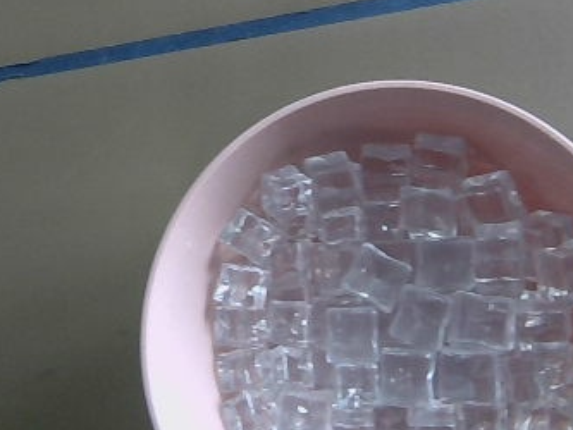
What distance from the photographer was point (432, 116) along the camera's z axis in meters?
0.34

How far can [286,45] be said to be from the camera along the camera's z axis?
1.410 ft

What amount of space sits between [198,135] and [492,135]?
0.17m

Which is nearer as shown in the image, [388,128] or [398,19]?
[388,128]

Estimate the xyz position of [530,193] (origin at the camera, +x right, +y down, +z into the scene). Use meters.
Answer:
(0.107, -0.010, 0.349)

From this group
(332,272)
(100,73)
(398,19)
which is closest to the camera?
(332,272)

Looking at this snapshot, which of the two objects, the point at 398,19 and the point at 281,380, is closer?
the point at 281,380

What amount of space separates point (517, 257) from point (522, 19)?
137mm

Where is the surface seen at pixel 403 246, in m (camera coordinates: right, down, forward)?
(0.052, 0.014, 0.358)

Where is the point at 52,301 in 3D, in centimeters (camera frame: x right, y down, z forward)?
(-12.9, 4.7, 44.3)

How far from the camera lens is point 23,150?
454 millimetres

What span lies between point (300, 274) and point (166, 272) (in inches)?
2.58

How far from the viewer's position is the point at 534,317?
1.127 feet

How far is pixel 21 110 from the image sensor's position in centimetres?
45.6

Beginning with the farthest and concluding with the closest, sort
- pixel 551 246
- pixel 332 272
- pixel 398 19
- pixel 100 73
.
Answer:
pixel 100 73
pixel 398 19
pixel 332 272
pixel 551 246

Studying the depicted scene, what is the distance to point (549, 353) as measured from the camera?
1.130 feet

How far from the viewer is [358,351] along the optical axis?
1.172ft

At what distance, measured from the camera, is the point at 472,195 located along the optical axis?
35.7 centimetres

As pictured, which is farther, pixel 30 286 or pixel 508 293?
pixel 30 286

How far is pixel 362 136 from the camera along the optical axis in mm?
362

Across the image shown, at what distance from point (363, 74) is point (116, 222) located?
0.16 meters

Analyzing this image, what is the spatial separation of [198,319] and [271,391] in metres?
0.05

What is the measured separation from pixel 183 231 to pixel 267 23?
0.15 m
